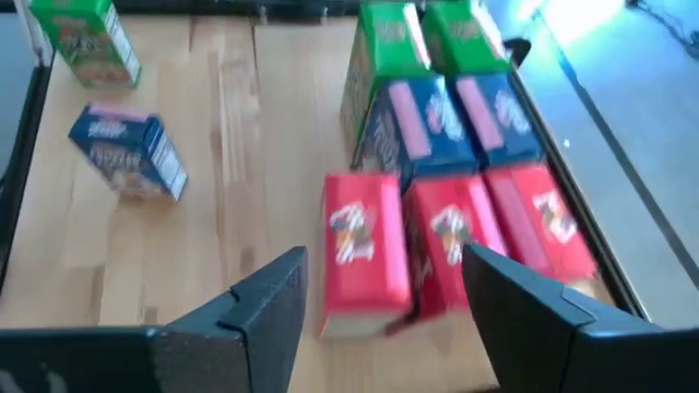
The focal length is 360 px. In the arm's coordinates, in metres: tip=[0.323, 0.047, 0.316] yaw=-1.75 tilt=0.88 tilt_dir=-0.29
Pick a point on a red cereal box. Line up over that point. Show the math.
Red cereal box: at (367, 299)
Spot straight below the gripper: (362, 302)
Gap right in the picture: about 0.003 m
Gap up in the picture: about 0.002 m
Picture right, in the arm's axes = (cos(yaw), sin(yaw)) = (cos(-1.75), sin(-1.75)) = (-0.178, -0.984)
Picture up, in the arm's axes = (-sin(yaw), cos(yaw)) = (0.984, -0.178)
Move = gap right * picture right + gap up * picture up = 0.003 * (-0.178, -0.984) + 0.002 * (0.984, -0.178) = (0.001, -0.003) m
New position = tip + move = (0.323, 0.047) + (0.001, -0.003) = (0.324, 0.044) m
Distance to move = sqrt(0.001^2 + (-0.003)^2) = 0.003 m
Lined up to begin with (within 0.02 m)? 0.003 < 0.02, so yes
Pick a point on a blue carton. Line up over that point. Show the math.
Blue carton: at (492, 110)
Spot straight below the gripper: (362, 302)
Gap right in the picture: about 0.085 m
Gap up in the picture: about 0.124 m
Picture right, in the arm's axes = (cos(yaw), sin(yaw)) = (cos(-1.75), sin(-1.75)) = (-0.178, -0.984)
Picture up, in the arm's axes = (-sin(yaw), cos(yaw)) = (0.984, -0.178)
Move = gap right * picture right + gap up * picture up = 0.085 * (-0.178, -0.984) + 0.124 * (0.984, -0.178) = (0.107, -0.106) m
New position = tip + move = (0.323, 0.047) + (0.107, -0.106) = (0.430, -0.059) m
Distance to move = sqrt(0.107^2 + (-0.106)^2) = 0.151 m
Lined up to begin with (within 0.02 m)? 0.151 >= 0.02, so no
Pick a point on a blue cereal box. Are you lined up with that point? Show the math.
Blue cereal box: at (120, 137)
Spot straight below the gripper: (362, 302)
Gap right in the picture: about -0.217 m
Gap up in the picture: about 0.180 m
Picture right, in the arm's axes = (cos(yaw), sin(yaw)) = (cos(-1.75), sin(-1.75)) = (-0.178, -0.984)
Picture up, in the arm's axes = (-sin(yaw), cos(yaw)) = (0.984, -0.178)
Move = gap right * picture right + gap up * picture up = -0.217 * (-0.178, -0.984) + 0.180 * (0.984, -0.178) = (0.216, 0.181) m
New position = tip + move = (0.323, 0.047) + (0.216, 0.181) = (0.539, 0.228) m
Distance to move = sqrt(0.216^2 + 0.181^2) = 0.282 m
Lined up (within 0.02 m)? 0.282 >= 0.02, so no
